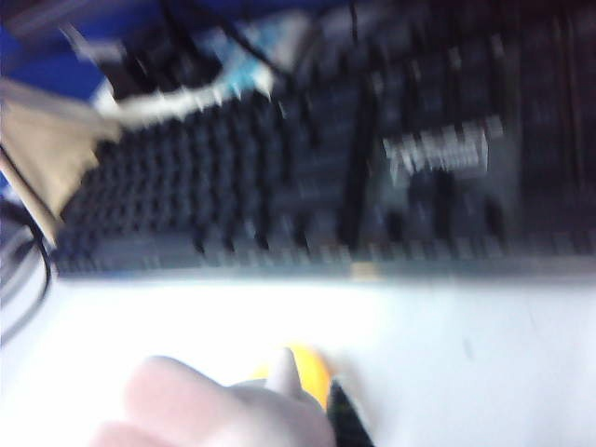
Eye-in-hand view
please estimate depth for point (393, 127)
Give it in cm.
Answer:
The depth is 20 centimeters.
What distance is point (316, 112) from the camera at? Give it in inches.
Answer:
It's about 9 inches away.
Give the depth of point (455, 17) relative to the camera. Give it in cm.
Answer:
21 centimeters, roughly.
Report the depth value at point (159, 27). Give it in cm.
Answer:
34 centimeters or so.
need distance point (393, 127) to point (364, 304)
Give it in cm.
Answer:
About 9 centimeters.
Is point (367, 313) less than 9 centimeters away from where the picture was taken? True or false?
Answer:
false
